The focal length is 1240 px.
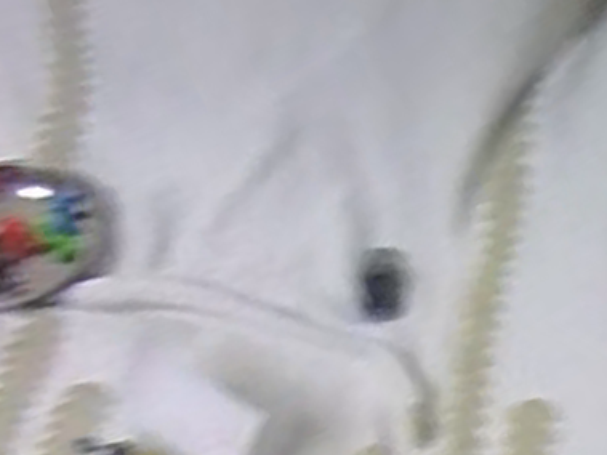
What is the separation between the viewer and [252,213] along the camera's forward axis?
1.30 m

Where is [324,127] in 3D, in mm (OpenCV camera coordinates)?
(22, -101, 1272)

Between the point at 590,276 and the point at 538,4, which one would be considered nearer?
the point at 590,276

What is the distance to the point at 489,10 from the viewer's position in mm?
1206

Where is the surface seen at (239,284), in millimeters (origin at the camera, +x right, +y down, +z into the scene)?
(-65, 59, 1292)

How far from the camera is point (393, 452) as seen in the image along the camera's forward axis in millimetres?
1117

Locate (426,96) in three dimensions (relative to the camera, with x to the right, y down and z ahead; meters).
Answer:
(0.122, -0.129, 1.232)

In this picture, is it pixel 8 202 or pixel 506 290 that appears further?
pixel 8 202

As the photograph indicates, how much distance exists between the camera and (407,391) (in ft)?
3.90

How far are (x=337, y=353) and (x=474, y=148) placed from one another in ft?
0.79

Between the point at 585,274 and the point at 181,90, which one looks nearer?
the point at 585,274

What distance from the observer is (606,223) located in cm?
107.8

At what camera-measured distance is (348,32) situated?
48.81 inches

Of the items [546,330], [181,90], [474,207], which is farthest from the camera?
[181,90]

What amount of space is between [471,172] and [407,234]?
9.4 centimetres

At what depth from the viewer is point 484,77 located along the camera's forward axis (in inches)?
47.90

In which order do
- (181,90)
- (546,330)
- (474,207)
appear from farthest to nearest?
(181,90) → (474,207) → (546,330)

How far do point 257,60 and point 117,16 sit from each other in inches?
5.99

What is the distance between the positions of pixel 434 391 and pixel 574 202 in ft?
0.70

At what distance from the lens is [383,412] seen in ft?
3.88

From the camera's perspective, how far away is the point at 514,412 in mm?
1025

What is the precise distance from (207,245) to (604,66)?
0.45m

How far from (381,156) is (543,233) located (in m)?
0.21
